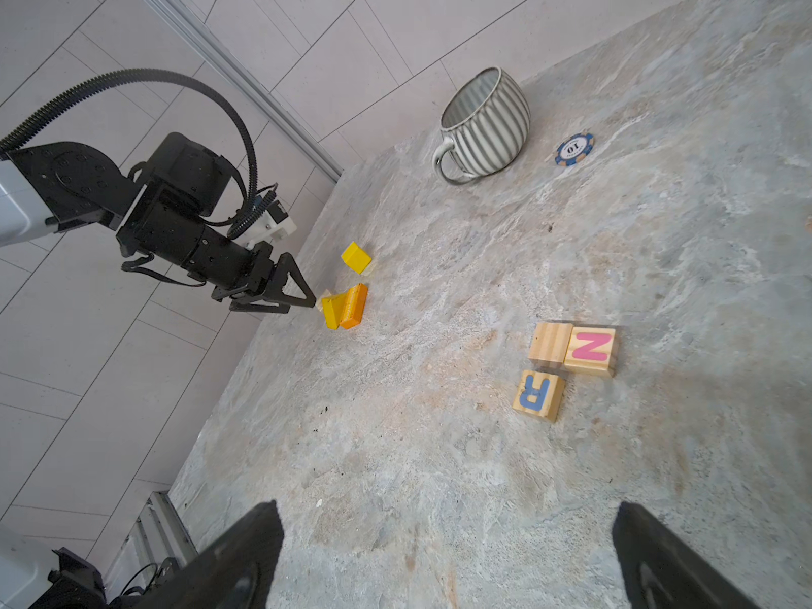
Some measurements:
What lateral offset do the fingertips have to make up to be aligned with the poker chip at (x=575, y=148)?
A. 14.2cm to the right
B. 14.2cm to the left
A. 14.2cm to the right

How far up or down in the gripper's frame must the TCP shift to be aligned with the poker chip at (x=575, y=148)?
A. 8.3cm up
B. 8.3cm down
A. 8.3cm up

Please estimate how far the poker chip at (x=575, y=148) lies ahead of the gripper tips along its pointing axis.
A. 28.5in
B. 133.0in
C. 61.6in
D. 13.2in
D. 13.2in

